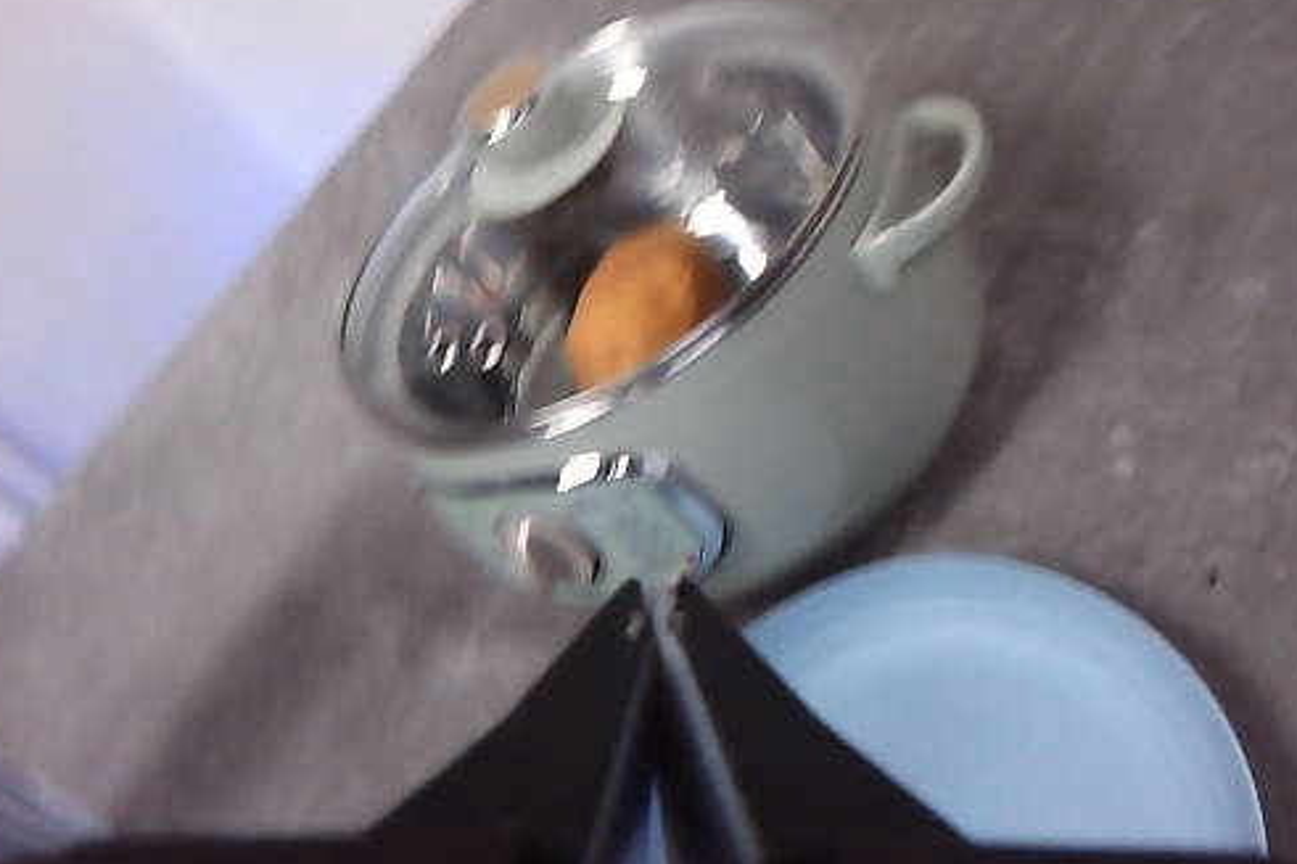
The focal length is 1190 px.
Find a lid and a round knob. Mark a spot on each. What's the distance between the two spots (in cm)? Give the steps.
Lid: pixel (703, 120), depth ≈ 53.3 cm
Round knob: pixel (550, 553), depth ≈ 42.2 cm
Difference in the image plane ≈ 18.8 cm
Depth difference = 53.3 - 42.2 = 11.1 cm
Distance = √(difference in the image plane² + depth difference²) = √(18.8² + 11.1²) = 21.8 cm
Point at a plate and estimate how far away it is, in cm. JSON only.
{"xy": [1015, 698], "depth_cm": 38.8}
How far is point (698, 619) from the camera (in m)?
0.117
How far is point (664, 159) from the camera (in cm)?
55.0
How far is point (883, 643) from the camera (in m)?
0.422
